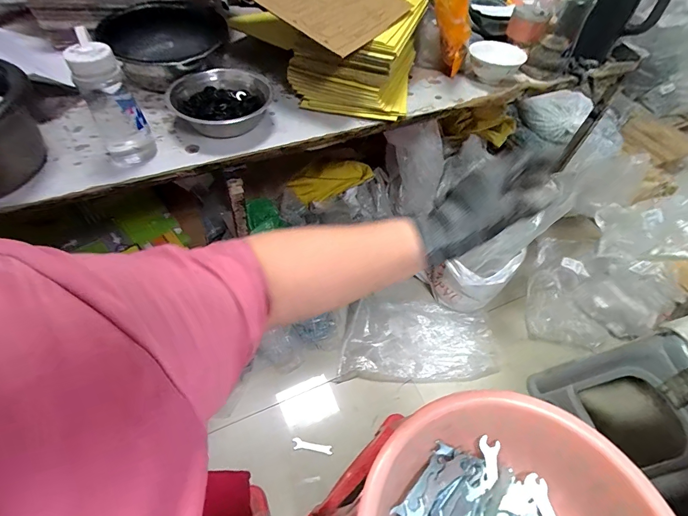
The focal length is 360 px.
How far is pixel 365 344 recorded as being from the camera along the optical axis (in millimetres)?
1171

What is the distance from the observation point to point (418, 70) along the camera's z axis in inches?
35.68

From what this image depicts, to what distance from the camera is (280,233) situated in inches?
12.91

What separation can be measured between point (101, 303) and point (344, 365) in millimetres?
1051

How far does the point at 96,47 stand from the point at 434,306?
1174mm

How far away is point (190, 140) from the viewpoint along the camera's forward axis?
657 millimetres

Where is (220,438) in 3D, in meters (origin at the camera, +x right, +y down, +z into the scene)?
(-0.344, 0.504, 1.008)

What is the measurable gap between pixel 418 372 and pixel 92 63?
1.077 meters

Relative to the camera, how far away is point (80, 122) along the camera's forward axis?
64.8cm

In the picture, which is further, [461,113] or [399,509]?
[461,113]

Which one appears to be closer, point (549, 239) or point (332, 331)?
point (332, 331)

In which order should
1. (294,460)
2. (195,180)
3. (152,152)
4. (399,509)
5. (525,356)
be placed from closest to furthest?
(399,509), (152,152), (294,460), (195,180), (525,356)

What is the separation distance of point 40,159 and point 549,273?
155.3 centimetres

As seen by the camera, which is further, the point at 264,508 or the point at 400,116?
the point at 264,508

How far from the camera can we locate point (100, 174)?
0.583m

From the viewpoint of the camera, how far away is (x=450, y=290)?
4.083 feet

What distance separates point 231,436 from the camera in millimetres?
1017

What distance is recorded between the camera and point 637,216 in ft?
3.990

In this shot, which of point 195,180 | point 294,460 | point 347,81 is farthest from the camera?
point 195,180

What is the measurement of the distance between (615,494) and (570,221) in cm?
131.1

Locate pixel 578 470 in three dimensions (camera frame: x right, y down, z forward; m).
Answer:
(0.316, 0.286, 0.487)

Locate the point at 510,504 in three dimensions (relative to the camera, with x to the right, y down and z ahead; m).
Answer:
(0.236, 0.348, 0.509)

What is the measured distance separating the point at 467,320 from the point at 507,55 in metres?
0.834
